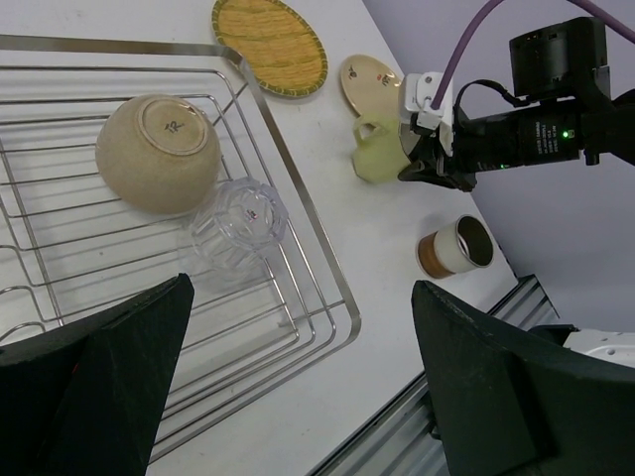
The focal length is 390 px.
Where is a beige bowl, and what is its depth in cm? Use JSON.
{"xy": [157, 151], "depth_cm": 32.8}
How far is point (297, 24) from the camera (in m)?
0.60
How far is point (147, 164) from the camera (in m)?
0.33
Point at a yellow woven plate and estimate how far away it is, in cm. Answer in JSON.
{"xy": [285, 55], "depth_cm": 57.2}
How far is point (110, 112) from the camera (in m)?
0.41
